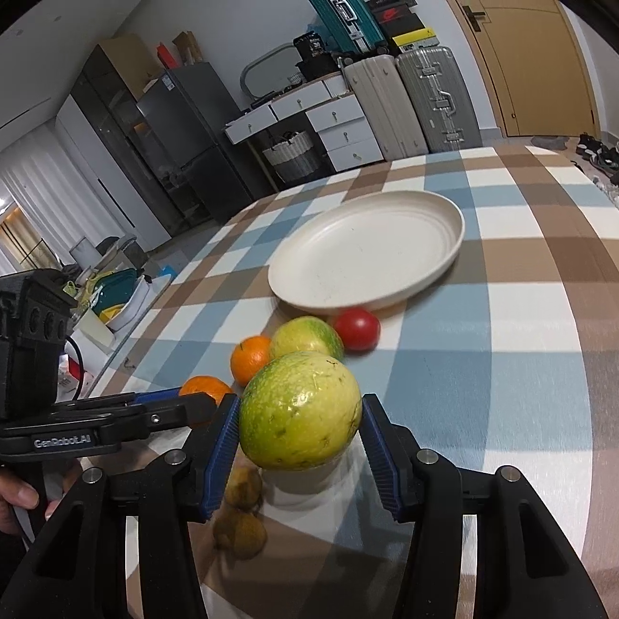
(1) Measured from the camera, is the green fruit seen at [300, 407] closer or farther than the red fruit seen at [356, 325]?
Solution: Closer
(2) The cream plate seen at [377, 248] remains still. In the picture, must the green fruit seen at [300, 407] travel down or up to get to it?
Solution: Up
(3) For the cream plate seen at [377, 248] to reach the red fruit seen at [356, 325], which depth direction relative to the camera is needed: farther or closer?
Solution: Closer
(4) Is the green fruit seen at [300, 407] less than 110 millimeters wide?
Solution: Yes
